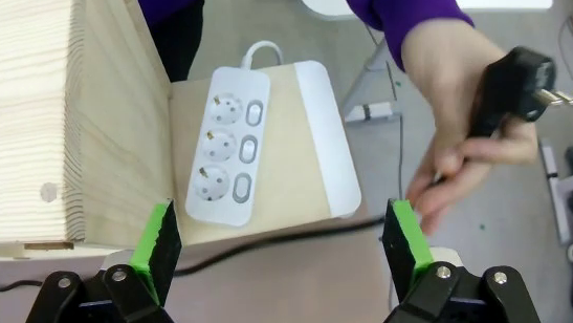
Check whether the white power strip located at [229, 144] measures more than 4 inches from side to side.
No

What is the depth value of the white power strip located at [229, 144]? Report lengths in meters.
~0.403 meters

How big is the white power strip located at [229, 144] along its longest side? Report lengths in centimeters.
~17.3 centimeters

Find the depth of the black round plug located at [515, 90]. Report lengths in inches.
~7.5 inches

